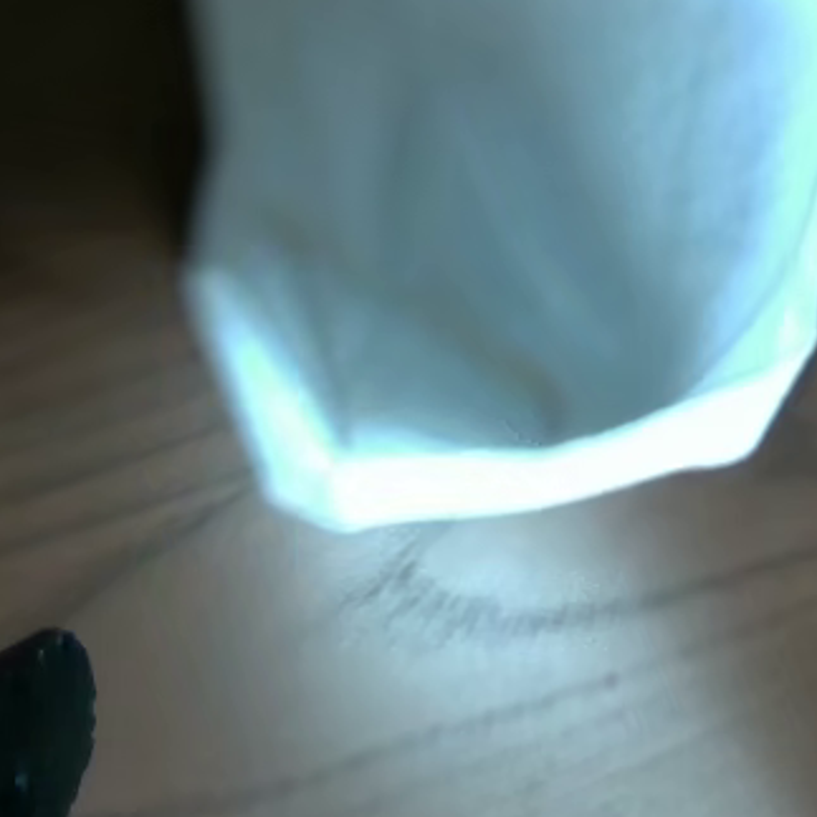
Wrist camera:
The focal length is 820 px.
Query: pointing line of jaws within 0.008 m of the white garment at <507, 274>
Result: no
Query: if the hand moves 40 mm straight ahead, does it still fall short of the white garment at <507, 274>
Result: yes
